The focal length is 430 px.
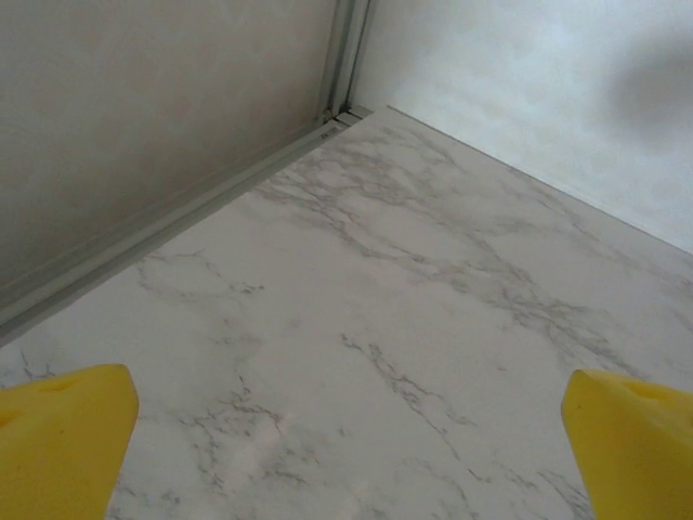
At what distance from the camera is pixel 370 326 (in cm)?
29.0

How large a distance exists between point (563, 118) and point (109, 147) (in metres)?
0.427

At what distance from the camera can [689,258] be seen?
17.19 inches

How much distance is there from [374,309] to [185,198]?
18.4 centimetres

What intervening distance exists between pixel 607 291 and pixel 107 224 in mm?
423

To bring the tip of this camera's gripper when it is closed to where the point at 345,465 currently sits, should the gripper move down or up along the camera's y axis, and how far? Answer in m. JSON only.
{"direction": "down", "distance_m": 0.080}

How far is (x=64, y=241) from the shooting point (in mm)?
303

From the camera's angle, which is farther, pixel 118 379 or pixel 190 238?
pixel 190 238

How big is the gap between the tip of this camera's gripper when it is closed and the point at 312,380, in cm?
16.4

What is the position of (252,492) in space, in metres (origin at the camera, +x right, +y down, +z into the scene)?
(-0.045, 0.114, 0.205)

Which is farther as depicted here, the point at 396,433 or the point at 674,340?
the point at 674,340

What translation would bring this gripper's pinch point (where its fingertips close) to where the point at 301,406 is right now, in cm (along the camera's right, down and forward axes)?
(-2.6, 5.4, 14.5)

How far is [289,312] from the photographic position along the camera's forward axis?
283mm

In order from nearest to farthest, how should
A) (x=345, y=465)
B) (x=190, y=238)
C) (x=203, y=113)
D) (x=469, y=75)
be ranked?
1. (x=345, y=465)
2. (x=190, y=238)
3. (x=203, y=113)
4. (x=469, y=75)

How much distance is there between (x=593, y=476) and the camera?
0.086 m

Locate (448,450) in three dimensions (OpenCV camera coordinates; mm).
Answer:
(59, 109, 240)

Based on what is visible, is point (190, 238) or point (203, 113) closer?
point (190, 238)

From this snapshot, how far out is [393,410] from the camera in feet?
0.821

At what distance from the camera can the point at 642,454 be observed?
0.072m

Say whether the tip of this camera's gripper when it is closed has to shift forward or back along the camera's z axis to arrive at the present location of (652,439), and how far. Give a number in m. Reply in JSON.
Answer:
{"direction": "back", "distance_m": 0.026}

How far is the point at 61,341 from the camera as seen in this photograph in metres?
0.236

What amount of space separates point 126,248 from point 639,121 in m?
0.469

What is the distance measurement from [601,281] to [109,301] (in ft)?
1.296

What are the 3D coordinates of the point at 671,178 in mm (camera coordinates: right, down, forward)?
(324, -79, 416)

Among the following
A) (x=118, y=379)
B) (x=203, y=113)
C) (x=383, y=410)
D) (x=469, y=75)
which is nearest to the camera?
(x=118, y=379)

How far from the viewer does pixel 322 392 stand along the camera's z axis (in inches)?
9.78

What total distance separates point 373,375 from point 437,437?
51mm
